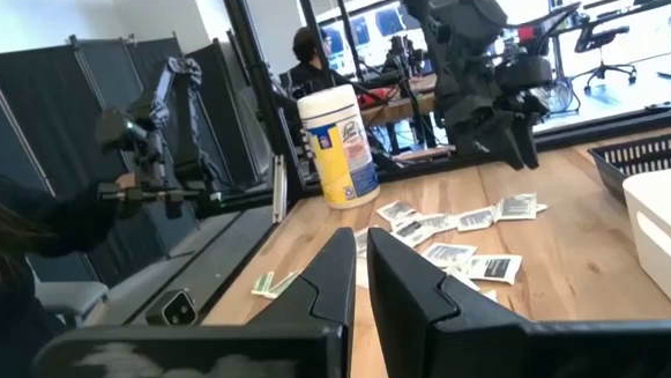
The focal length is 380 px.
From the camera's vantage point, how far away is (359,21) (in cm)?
348.3

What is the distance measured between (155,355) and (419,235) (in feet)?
1.67

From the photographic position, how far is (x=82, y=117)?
2.84m

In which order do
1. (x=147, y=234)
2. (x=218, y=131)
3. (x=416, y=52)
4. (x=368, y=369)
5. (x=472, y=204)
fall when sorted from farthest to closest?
(x=218, y=131) → (x=147, y=234) → (x=416, y=52) → (x=472, y=204) → (x=368, y=369)

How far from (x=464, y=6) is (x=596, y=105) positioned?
3.47m

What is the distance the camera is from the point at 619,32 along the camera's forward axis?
3451mm

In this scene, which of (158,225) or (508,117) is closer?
(508,117)

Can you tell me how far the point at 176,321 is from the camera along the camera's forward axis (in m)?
0.44

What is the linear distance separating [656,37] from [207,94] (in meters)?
4.18

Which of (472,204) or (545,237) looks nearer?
(545,237)

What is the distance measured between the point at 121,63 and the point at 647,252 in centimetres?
385.7

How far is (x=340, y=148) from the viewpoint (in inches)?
26.07

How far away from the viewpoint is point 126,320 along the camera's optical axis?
94.23 inches

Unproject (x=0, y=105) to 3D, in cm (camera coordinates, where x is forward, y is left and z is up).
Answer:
(239.3, 218.4, 54.2)

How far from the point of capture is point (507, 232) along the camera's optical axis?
0.47m

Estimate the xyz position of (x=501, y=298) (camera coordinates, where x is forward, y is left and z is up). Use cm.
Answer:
(36.4, -16.0, -10.6)

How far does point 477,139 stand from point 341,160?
24.3 cm

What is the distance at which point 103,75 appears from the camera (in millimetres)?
3088

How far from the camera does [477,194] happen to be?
0.60m

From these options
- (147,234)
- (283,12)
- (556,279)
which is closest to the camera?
(556,279)

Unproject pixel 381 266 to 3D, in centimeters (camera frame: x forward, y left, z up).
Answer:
(8.7, -1.1, -1.8)

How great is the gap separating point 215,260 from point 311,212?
7.721ft

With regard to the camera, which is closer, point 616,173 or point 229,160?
point 616,173
